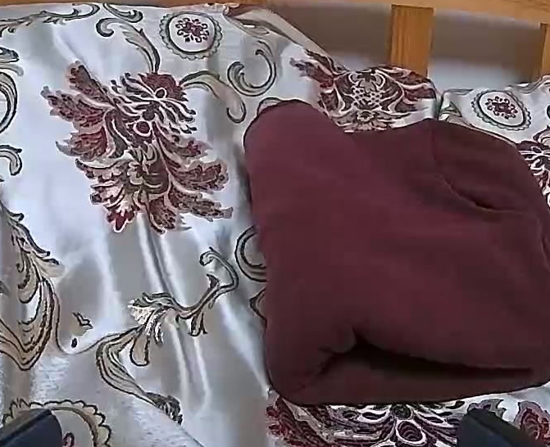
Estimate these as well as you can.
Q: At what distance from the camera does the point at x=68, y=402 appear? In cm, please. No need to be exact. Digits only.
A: 27
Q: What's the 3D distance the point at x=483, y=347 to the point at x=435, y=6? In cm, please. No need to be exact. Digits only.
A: 48
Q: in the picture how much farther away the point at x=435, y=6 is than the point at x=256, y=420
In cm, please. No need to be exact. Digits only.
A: 37
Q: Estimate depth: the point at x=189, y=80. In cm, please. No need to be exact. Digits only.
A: 55
